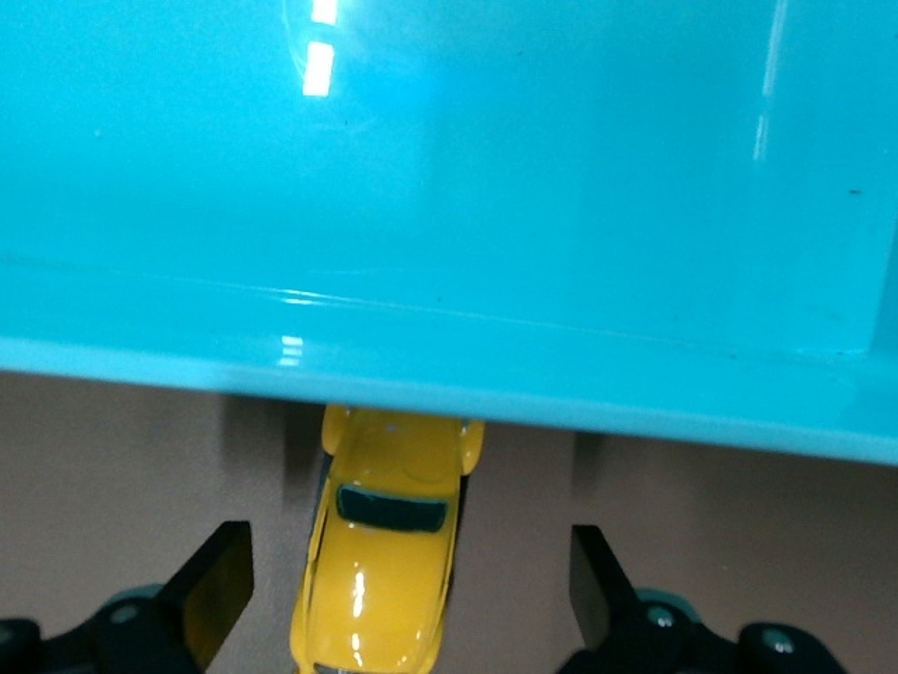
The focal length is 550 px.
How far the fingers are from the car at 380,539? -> 1.9 cm
